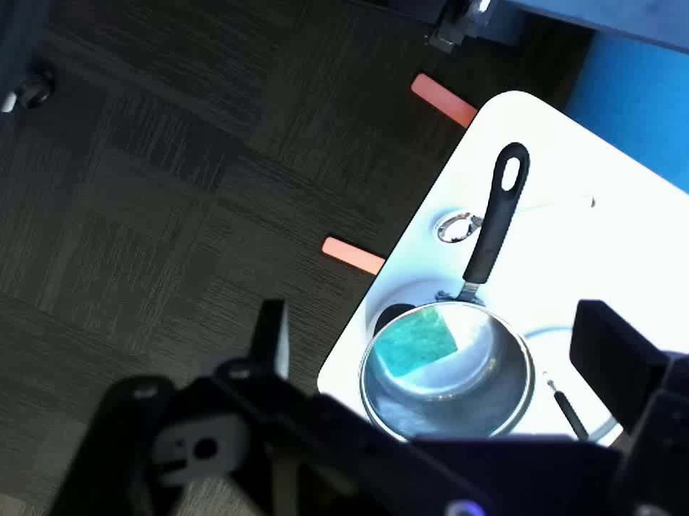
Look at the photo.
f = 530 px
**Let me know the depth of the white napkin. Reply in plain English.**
I can't spot any white napkin.

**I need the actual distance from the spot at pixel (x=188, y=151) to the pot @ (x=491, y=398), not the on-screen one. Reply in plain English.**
I'd say 85.9 centimetres.

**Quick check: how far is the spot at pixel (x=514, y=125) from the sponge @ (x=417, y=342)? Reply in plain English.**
About 25.9 centimetres apart.

